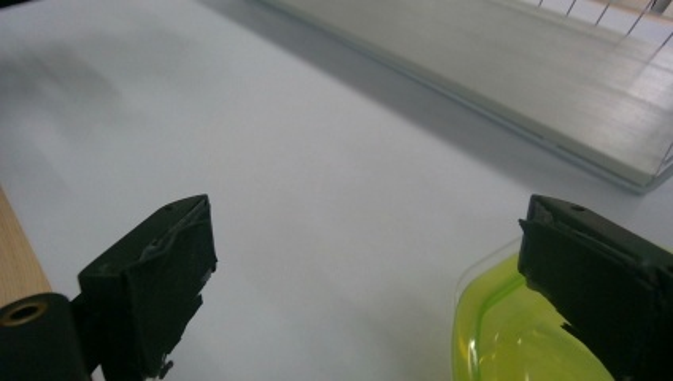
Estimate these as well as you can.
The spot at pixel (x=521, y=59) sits 27 centimetres from the camera.
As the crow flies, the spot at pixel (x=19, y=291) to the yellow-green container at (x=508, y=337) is 25 centimetres.
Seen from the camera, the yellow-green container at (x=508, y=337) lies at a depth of 16 centimetres.
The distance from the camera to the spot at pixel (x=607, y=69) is 26 centimetres.
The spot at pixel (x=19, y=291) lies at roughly 18 centimetres from the camera.
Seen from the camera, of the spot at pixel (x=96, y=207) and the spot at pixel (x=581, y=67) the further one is the spot at pixel (x=581, y=67).
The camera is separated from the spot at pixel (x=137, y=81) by 28 centimetres.
